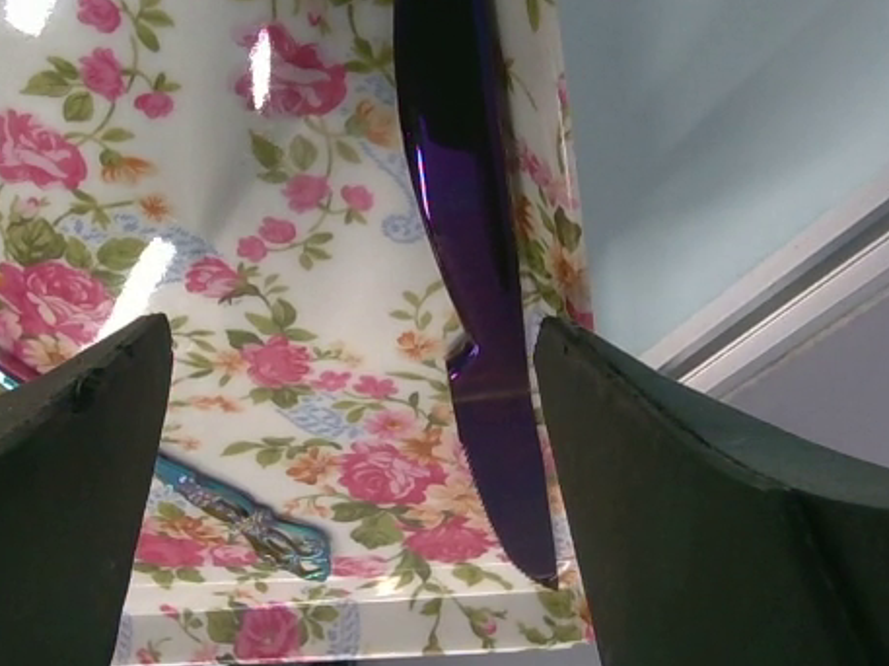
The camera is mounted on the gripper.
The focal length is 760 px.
Suppose someone pokes the thin blue-green handle located at (228, 517) so it slides right in the picture; does it go toward the centre or away from the centre of the frame?
Answer: toward the centre
Which of the thin blue-green handle located at (228, 517) or the dark purple knife located at (456, 119) sits with a smaller gap to the image's lower border?
Answer: the thin blue-green handle
With fake shallow focus locked on the nearest part of the scene, which of the dark purple knife located at (456, 119) or the thin blue-green handle located at (228, 517) would look crisper?
Answer: the dark purple knife
Suppose the wrist-camera picture is spun 180 degrees. Of the dark purple knife located at (456, 119) or the thin blue-green handle located at (228, 517), which ends up closer to the image's top?
Answer: the thin blue-green handle
Dragging the mouse pointer from the dark purple knife located at (456, 119) to the thin blue-green handle located at (228, 517) in this image, which way would it move, left or right?
Answer: left
In a depth map coloured red for near and blue for far, would the dark purple knife located at (456, 119) be redder than the thin blue-green handle located at (228, 517)?
Answer: yes
